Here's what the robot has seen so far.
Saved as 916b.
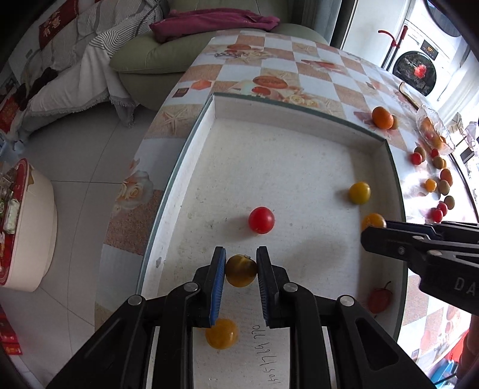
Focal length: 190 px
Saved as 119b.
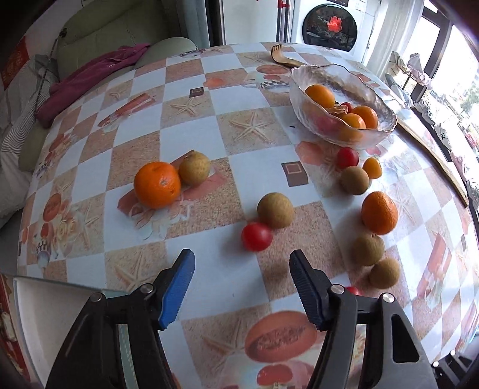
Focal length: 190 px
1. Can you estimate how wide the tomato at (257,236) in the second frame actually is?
22 mm
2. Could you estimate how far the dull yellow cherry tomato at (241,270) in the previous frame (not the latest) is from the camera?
109 mm
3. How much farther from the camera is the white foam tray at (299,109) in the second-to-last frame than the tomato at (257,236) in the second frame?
51 mm
